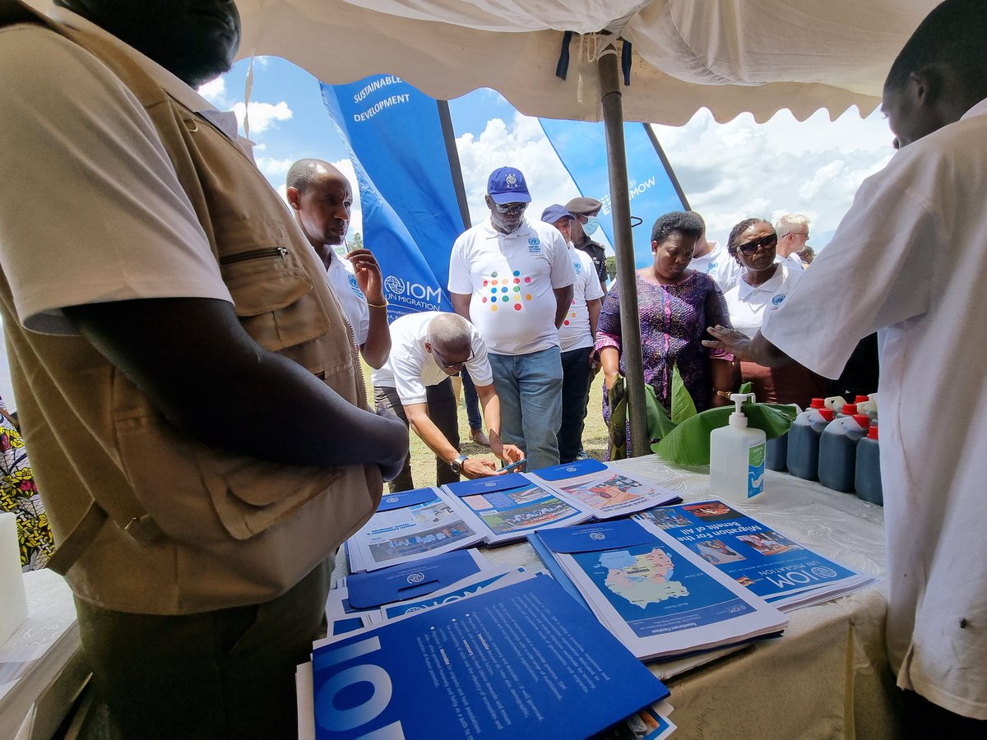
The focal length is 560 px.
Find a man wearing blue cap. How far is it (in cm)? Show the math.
Location: (517, 312)
Endpoints: (497, 169), (538, 465)
Size in pixels = sqrt((538 - 497)**2 + (465 - 169)**2) = 299 px
Physical size ~ 132.6 cm
Depth = focal length * physical size / size in pixels = 560 * 132.6 / 299 = 248.3 cm
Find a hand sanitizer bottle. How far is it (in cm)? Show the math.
Location: (736, 457)
Endpoints: (735, 500), (739, 393)
Size in pixels = sqrt((739 - 735)**2 + (500 - 393)**2) = 107 px
Physical size ~ 22.9 cm
Depth = focal length * physical size / size in pixels = 560 * 22.9 / 107 = 119.9 cm
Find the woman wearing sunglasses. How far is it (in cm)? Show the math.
Location: (759, 301)
Endpoints: (745, 220), (786, 401)
Size in pixels = sqrt((786 - 745)**2 + (401 - 220)**2) = 186 px
Physical size ~ 77.5 cm
Depth = focal length * physical size / size in pixels = 560 * 77.5 / 186 = 233.3 cm
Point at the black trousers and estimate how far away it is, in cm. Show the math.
Location: (573, 400)
Endpoints: (567, 462), (578, 349)
Size in pixels = sqrt((578 - 567)**2 + (462 - 349)**2) = 114 px
Physical size ~ 58.1 cm
Depth = focal length * physical size / size in pixels = 560 * 58.1 / 114 = 285.4 cm
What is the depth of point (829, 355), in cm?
92.0
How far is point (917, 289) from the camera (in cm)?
89.0
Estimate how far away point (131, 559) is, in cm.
68.4
